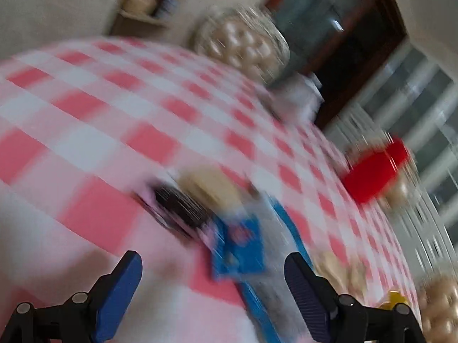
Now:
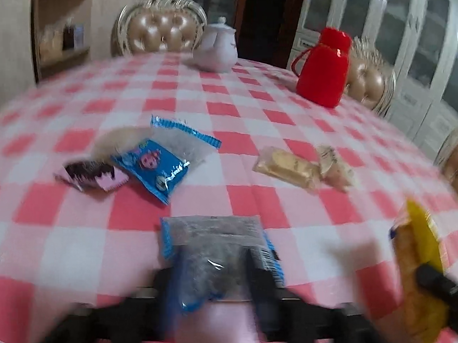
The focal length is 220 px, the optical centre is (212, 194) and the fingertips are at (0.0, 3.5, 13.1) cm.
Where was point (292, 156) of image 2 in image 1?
[337, 260]
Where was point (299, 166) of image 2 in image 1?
[338, 270]
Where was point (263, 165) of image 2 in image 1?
[316, 262]
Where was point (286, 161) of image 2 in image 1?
[333, 264]
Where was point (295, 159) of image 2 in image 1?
[338, 263]
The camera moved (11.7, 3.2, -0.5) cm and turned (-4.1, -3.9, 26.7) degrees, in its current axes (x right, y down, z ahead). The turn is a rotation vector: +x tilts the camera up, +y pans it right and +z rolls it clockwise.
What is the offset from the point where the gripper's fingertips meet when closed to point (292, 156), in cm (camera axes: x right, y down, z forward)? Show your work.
In image 1: (337, 260)
Lens distortion: too large to triangulate
Estimated depth ≈ 27.2 cm
Right of the camera ≈ 10.5 cm
Down from the camera ≈ -4.9 cm
From the fingertips = (right, down, depth) − fingertips = (10.5, -4.9, 27.2) − (0.0, 3.5, 13.1) = (10.5, -8.4, 14.1) cm
If I closed now, would that point be between the fingertips? no
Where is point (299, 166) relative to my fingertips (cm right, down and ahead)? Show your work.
In image 1: (338, 270)
Lens distortion: too large to triangulate
Estimated depth ≈ 26.0 cm
Right of the camera ≈ 10.9 cm
Down from the camera ≈ -3.5 cm
From the fingertips = (right, down, depth) − fingertips = (10.9, -3.5, 26.0) − (0.0, 3.5, 13.1) = (10.9, -7.0, 12.9) cm
If I closed now, would that point be between the fingertips? no
